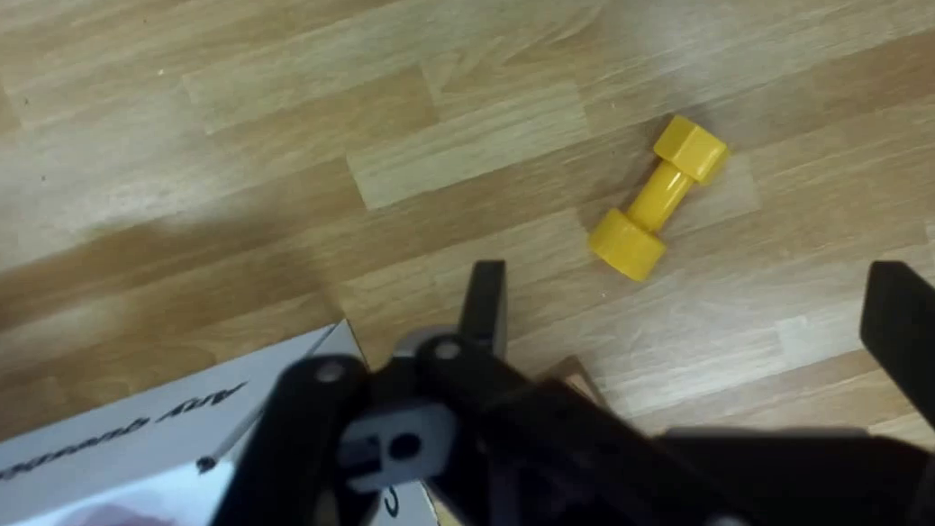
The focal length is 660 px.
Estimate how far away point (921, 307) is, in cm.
13.5
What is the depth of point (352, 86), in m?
0.289
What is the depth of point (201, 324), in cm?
31.1
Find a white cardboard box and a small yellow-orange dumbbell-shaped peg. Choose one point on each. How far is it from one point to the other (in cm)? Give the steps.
White cardboard box: pixel (99, 470), depth ≈ 22.6 cm
Small yellow-orange dumbbell-shaped peg: pixel (627, 245), depth ≈ 27.4 cm
Gap in the image plane ≈ 19.9 cm
Depth gap = 27.4 − 22.6 = 4.8 cm
Total distance = √(gap in the image plane² + depth gap²) = √(19.9² + 4.8²) = 20.5 cm
